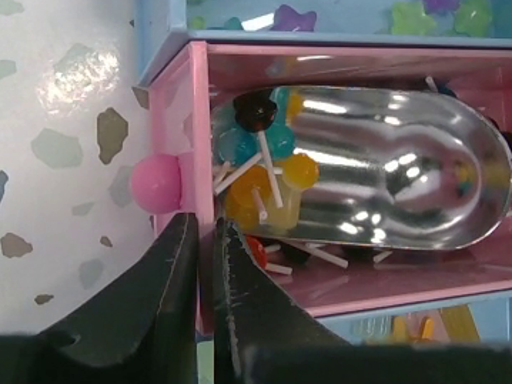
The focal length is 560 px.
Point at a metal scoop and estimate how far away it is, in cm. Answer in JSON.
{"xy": [420, 173], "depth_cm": 18.7}
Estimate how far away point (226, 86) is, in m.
0.18
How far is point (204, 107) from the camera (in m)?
0.13
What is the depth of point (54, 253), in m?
0.20
